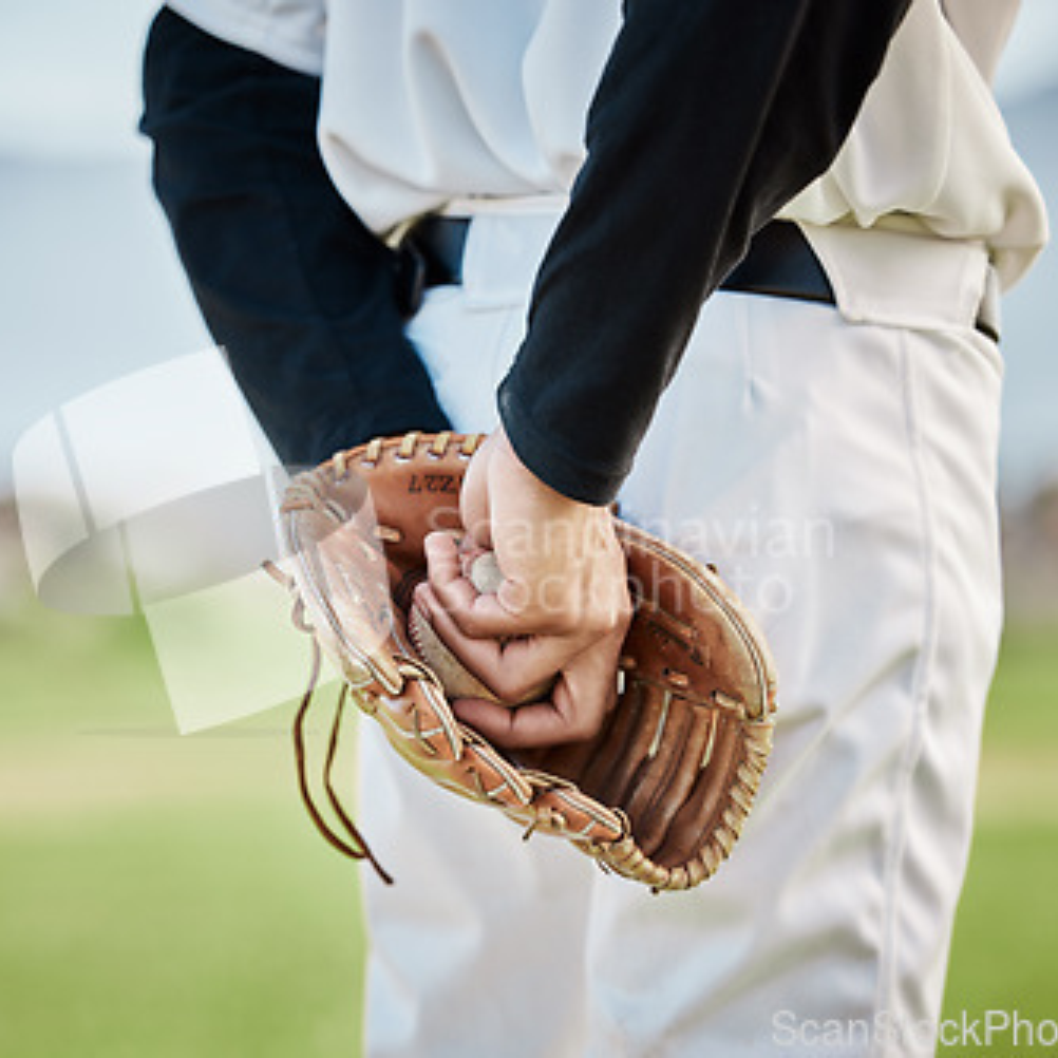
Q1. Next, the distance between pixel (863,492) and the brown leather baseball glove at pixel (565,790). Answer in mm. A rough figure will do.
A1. Roughly 195 mm.

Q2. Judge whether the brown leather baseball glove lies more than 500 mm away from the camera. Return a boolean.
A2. True

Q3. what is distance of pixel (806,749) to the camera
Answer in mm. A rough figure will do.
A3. Roughly 835 mm.

